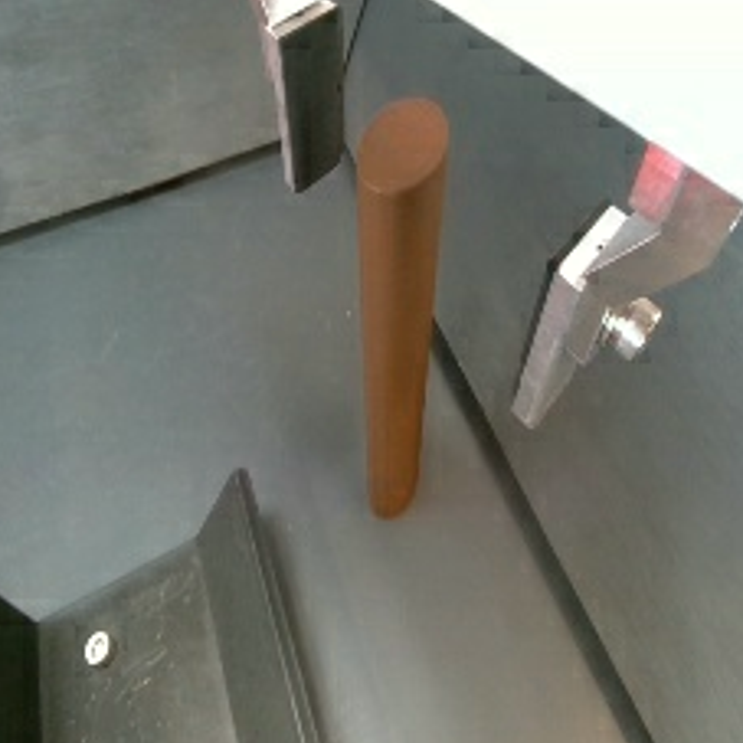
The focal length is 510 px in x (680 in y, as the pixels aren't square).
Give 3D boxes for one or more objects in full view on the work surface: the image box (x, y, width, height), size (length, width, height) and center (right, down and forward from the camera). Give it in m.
brown cylindrical rod: [357, 98, 91, 419]; [0.031, 0.023, 0.151]; [0.010, -0.002, 0.199] m

